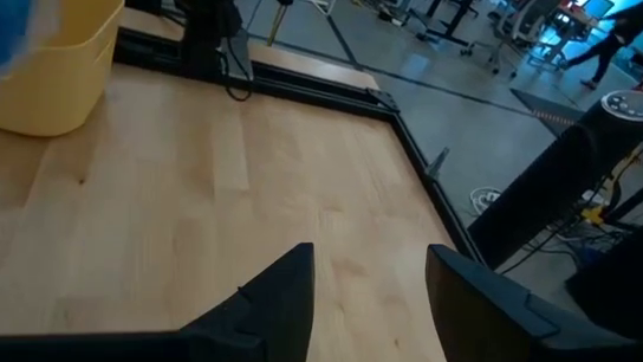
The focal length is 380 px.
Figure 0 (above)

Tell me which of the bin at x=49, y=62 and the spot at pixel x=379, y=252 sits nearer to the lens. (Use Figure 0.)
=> The closer one is the bin at x=49, y=62.
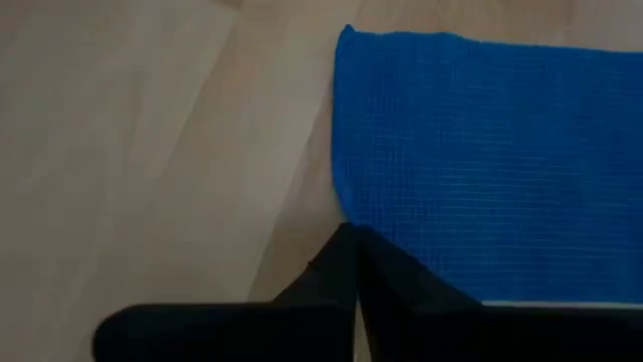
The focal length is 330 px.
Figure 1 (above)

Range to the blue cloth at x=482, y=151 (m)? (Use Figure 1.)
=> Approximately 0.122 metres.
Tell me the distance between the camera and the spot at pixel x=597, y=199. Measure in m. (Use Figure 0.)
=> Somewhere near 2.244 metres.
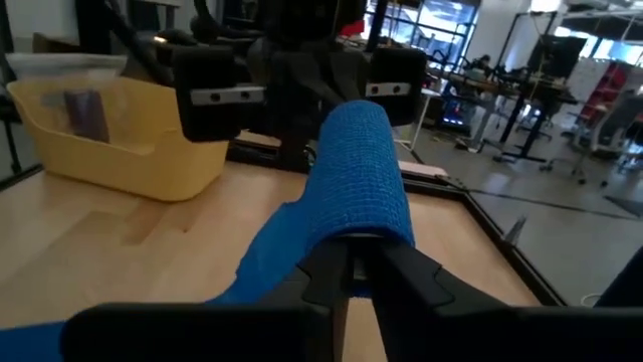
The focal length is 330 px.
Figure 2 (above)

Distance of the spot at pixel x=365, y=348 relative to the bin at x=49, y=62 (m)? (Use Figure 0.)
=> Roughly 0.399 metres.
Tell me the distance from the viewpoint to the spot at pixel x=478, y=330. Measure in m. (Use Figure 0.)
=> 0.073 metres.
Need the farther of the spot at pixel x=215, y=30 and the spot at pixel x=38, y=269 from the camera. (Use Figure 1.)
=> I'd go with the spot at pixel x=215, y=30.
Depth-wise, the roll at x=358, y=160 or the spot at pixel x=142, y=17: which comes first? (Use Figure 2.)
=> The nearer one is the roll at x=358, y=160.
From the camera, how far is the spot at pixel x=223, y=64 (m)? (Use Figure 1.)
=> About 0.124 metres.
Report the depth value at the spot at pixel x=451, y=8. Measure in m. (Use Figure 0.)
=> Roughly 4.684 metres.
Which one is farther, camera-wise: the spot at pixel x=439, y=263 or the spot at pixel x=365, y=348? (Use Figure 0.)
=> The spot at pixel x=365, y=348 is further.
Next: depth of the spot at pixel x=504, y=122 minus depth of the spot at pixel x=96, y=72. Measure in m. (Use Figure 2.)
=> It's 3.977 metres deeper.
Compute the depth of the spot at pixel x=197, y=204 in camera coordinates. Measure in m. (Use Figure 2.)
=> It's about 0.474 metres away.
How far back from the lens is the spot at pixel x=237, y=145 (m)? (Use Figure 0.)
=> That's 0.526 metres.
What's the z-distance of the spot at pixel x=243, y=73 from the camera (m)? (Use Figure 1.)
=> 0.123 metres or so.
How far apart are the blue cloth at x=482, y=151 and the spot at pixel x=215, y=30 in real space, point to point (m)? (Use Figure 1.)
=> About 0.112 metres, straight-line.
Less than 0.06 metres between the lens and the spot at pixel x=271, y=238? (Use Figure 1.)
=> No.
